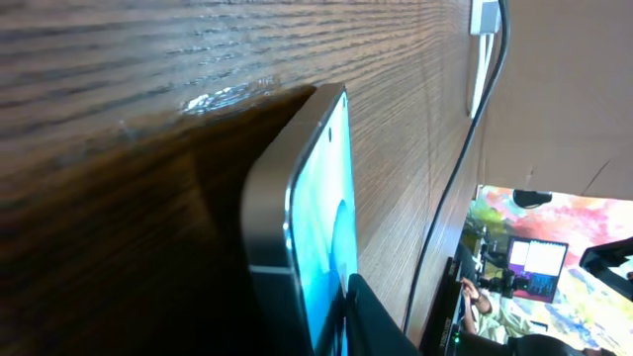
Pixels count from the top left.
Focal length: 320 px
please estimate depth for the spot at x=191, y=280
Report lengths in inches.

2.7 inches or so.

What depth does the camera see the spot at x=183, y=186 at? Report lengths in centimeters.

Depth: 6.3 centimeters.

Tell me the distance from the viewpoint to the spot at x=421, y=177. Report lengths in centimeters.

Somewhere near 24.5 centimeters.

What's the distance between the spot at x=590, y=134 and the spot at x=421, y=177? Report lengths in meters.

~0.647 meters

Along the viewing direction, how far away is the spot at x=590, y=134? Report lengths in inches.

The depth is 25.9 inches.

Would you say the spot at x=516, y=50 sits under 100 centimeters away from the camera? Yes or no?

Yes

